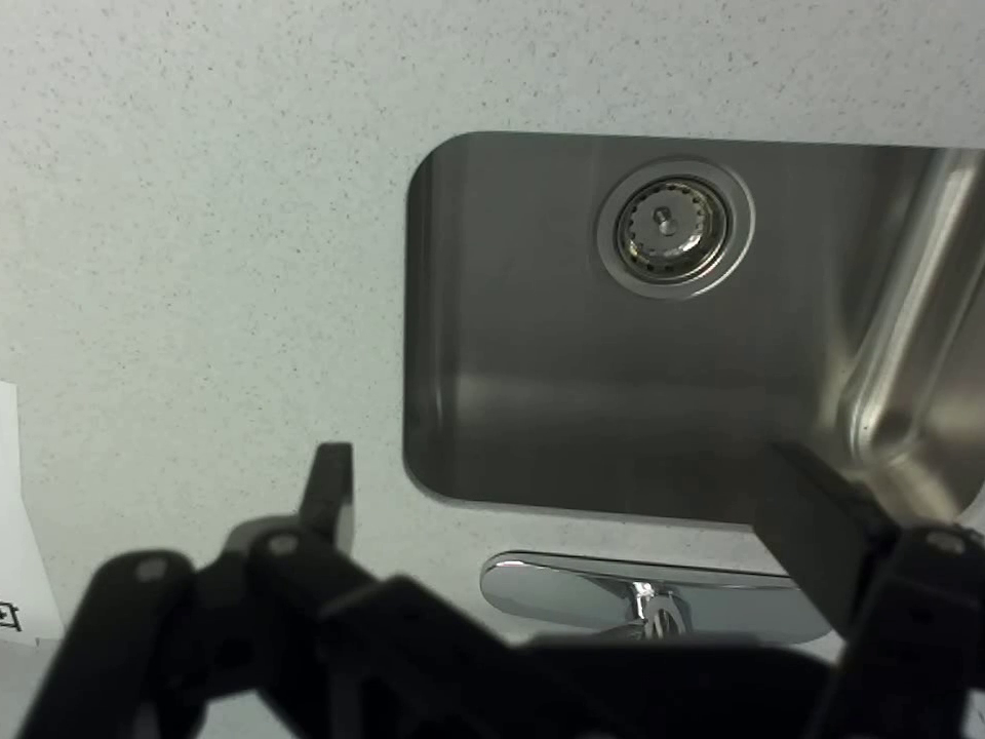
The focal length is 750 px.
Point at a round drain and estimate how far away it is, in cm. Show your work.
Location: (674, 227)
Endpoints: (596, 229), (752, 229)
Span in pixels = 752 - 596 = 156 px
Physical span ≈ 11.8 cm
Distance = focal length × physical span / span in pixels = 750 × 11.8 / 156 = 56.7 cm
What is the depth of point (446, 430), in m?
0.651
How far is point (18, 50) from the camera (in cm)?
41.5
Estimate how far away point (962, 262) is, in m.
0.529
